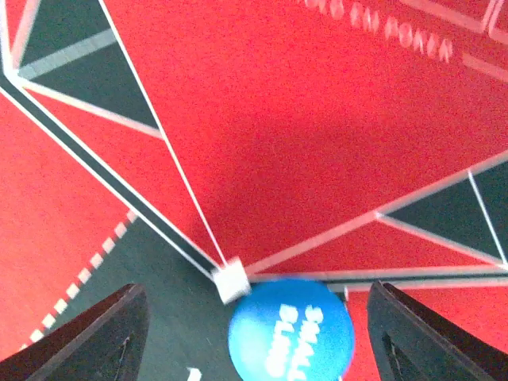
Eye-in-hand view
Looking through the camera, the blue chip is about 112 millimetres away.
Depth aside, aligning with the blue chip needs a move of 13 millimetres to the right and 23 millimetres down.
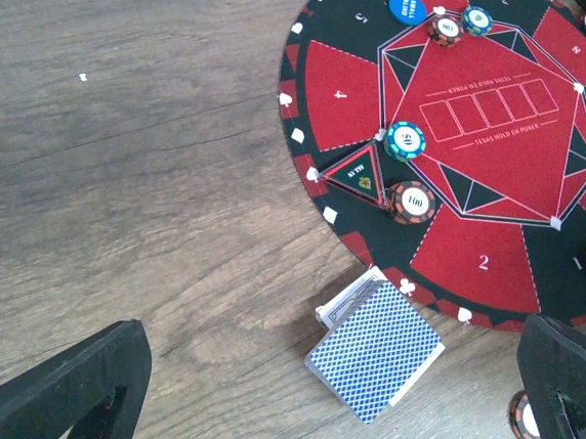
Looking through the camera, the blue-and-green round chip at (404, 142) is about 397 millimetres away.
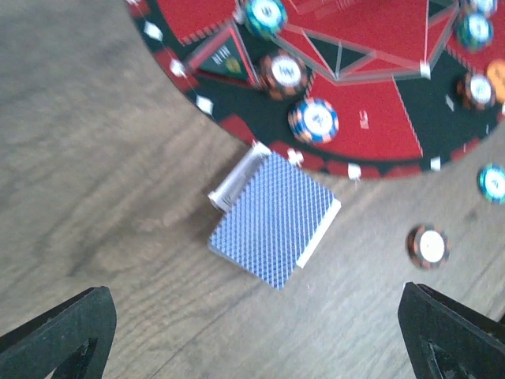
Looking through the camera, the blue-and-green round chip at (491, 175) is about 327 millimetres away.
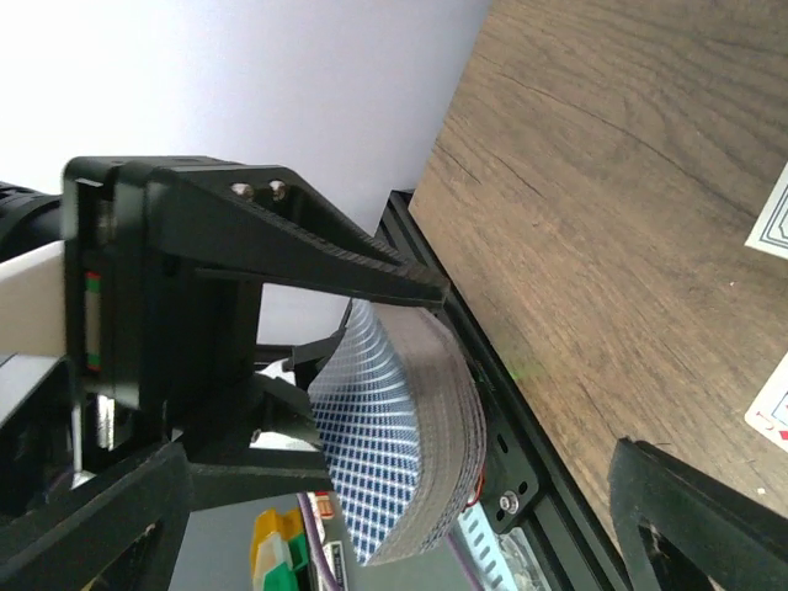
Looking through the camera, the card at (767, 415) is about 210 millimetres away.
